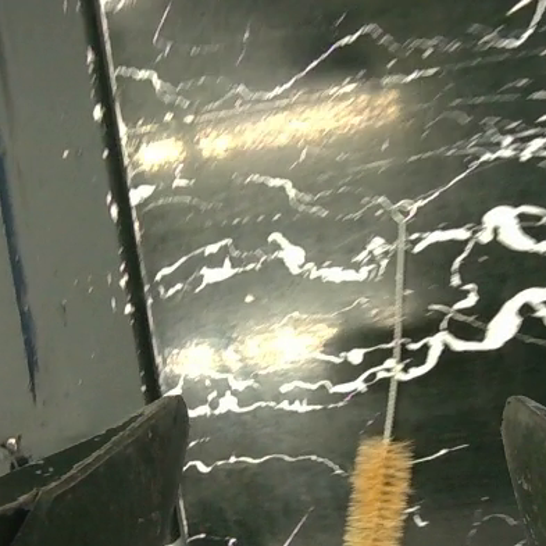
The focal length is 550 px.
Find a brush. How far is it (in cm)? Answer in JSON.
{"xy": [382, 471], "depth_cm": 26.1}
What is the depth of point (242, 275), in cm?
26.9
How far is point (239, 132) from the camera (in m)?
0.264
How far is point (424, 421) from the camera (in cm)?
26.1
